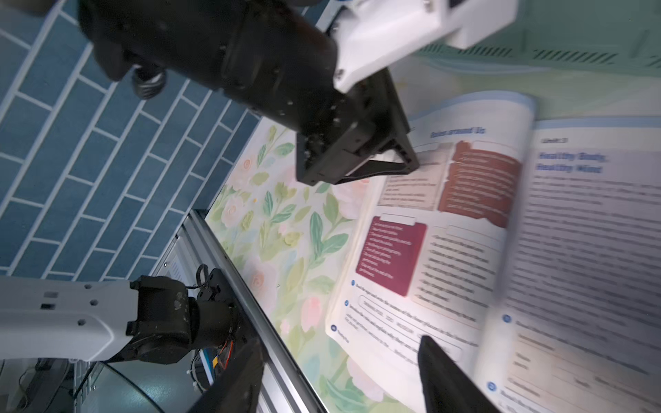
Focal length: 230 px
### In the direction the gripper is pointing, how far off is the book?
~0.10 metres.

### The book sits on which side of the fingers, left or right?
Right.

